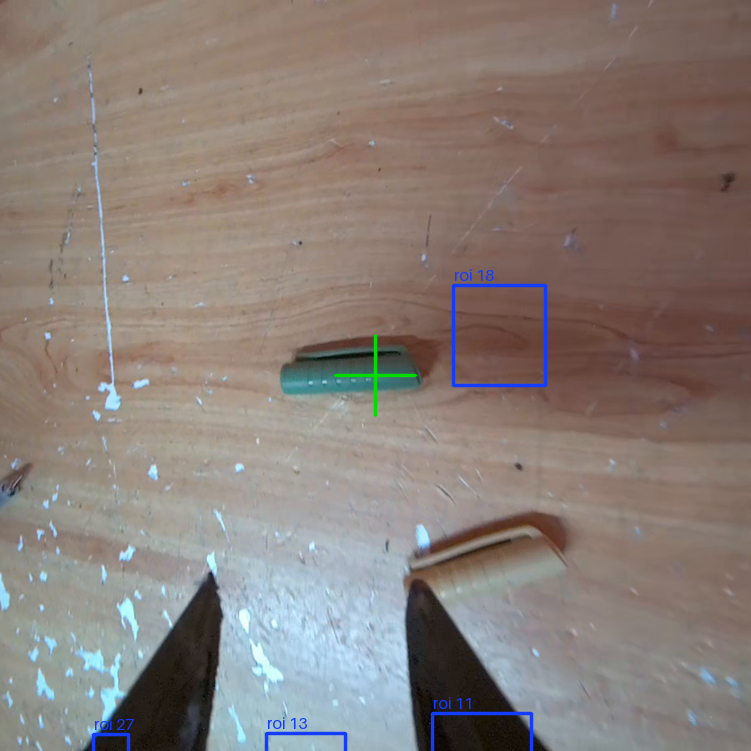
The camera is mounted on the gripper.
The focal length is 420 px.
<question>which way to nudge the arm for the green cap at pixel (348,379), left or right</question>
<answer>right</answer>
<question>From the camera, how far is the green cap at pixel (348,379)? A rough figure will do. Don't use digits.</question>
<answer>one hundred seventy-two millimetres</answer>
